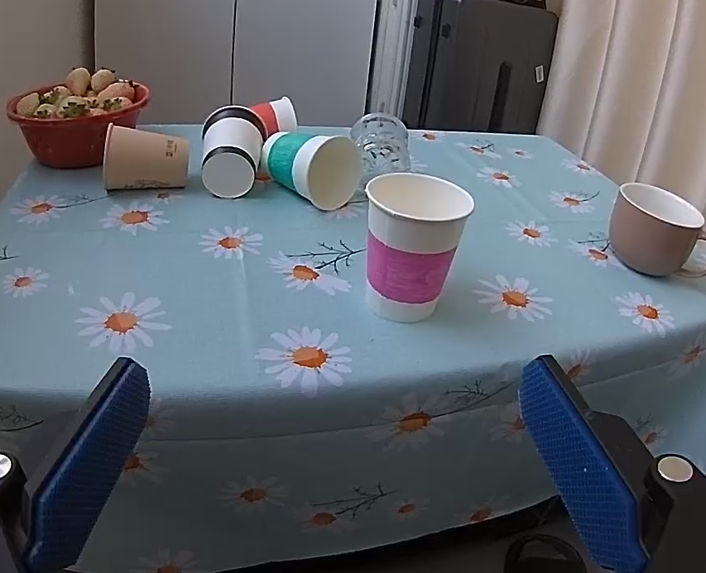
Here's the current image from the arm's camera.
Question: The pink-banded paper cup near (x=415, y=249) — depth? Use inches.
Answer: 12.8

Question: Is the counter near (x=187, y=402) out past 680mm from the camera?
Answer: nope

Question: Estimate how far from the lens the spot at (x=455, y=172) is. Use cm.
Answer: 62.7

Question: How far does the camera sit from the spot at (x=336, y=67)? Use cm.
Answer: 171.6

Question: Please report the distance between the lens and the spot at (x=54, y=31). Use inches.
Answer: 44.2

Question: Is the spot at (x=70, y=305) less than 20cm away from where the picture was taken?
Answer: nope

